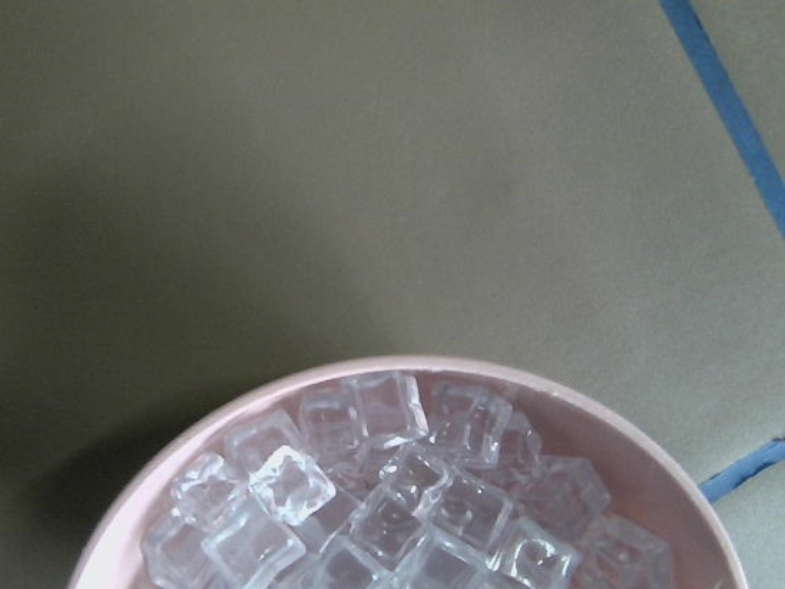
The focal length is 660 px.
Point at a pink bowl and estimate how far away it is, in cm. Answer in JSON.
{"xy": [652, 490], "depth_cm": 20.0}
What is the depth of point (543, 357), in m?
0.27
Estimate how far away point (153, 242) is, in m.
0.27
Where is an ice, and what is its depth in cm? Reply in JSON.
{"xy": [386, 397], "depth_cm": 21.4}
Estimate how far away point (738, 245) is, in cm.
26.9
